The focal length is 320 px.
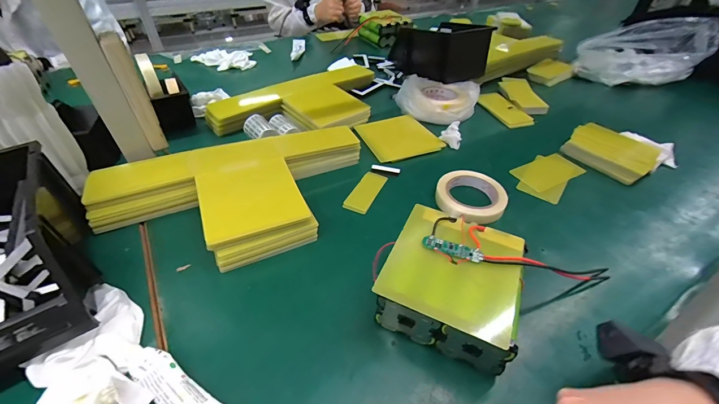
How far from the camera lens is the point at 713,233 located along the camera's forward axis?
488 mm

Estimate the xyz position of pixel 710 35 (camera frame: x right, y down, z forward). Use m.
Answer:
(0.908, -0.432, 0.826)

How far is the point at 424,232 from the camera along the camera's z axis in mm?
375

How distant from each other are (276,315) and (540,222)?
0.415 metres

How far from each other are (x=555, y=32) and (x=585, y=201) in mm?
1356

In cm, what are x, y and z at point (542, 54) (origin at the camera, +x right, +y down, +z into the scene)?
(56.5, -45.7, 98.8)

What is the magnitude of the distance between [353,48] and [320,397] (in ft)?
3.462

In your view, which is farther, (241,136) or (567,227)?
(241,136)

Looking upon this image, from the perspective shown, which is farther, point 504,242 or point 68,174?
point 68,174

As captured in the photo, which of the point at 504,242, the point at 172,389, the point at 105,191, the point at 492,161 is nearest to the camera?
the point at 172,389

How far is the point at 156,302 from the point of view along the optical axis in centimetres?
38.2

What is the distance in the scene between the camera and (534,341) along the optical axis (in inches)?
14.26

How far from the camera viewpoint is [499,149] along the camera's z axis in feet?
2.206

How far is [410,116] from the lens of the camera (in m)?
0.710

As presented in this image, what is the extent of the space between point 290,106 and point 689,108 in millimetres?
980

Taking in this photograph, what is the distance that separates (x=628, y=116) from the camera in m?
0.852

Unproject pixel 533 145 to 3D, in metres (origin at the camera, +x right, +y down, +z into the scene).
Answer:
(0.384, -0.125, 0.705)

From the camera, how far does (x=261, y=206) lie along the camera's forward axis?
441 mm

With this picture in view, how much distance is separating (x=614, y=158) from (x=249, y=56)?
0.918 m

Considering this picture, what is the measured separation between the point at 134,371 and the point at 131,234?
0.213m

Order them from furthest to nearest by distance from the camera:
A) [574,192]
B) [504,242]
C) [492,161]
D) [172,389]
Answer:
[492,161] > [574,192] > [504,242] > [172,389]

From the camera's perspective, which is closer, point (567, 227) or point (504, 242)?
point (504, 242)

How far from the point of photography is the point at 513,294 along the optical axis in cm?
32.9
